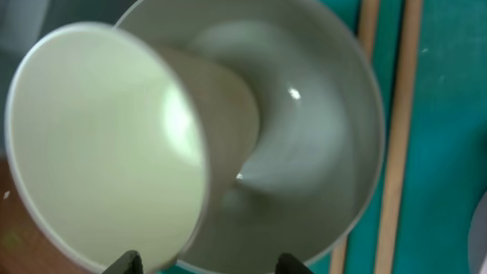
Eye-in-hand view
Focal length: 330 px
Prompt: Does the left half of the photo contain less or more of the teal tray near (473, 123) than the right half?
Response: Less.

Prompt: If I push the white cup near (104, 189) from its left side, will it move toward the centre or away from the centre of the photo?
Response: Toward the centre.

